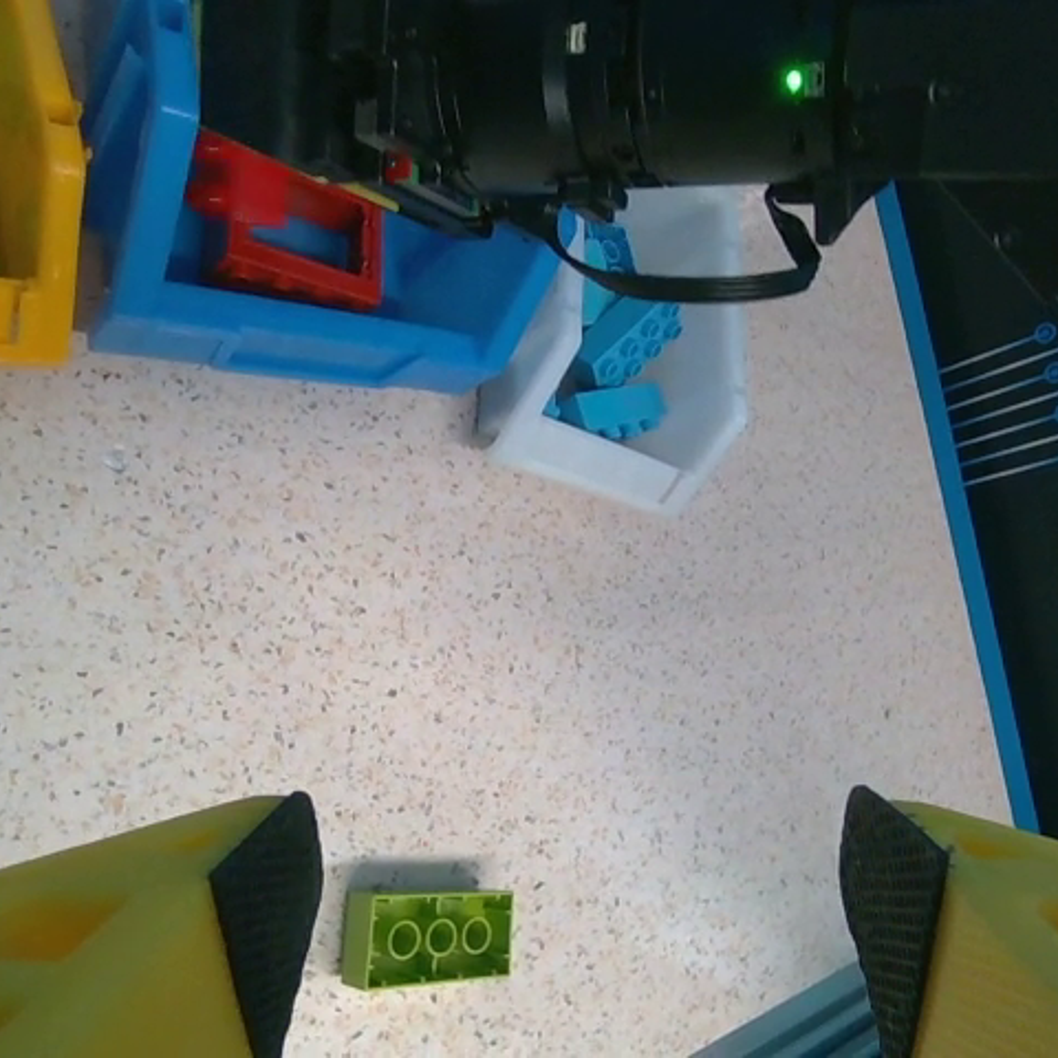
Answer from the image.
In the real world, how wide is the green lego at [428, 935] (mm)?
About 33 millimeters across.
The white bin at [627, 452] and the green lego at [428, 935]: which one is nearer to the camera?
Looks like the green lego.
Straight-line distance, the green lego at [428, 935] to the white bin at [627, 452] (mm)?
It comes to 227 millimeters.
